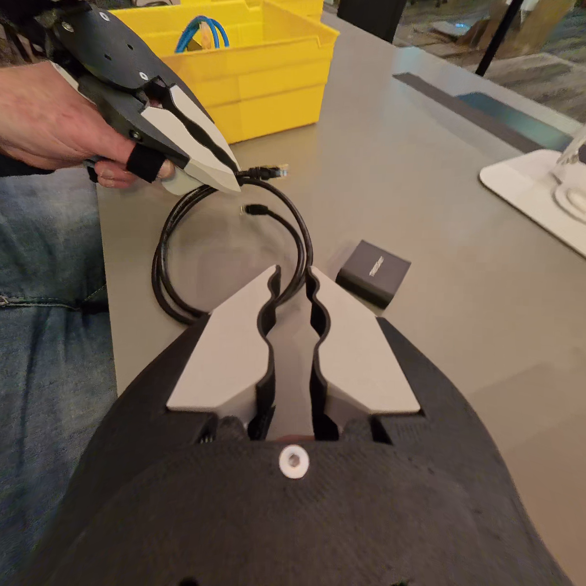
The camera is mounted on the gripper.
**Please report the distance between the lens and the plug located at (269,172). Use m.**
The depth is 0.23 metres.

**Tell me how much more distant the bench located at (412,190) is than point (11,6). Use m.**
Estimated 0.17 metres.

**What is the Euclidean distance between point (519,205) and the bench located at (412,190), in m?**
Somewhere around 0.13 metres.

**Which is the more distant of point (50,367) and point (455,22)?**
Point (455,22).

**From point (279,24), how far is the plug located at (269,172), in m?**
Roughly 0.35 metres in a straight line.

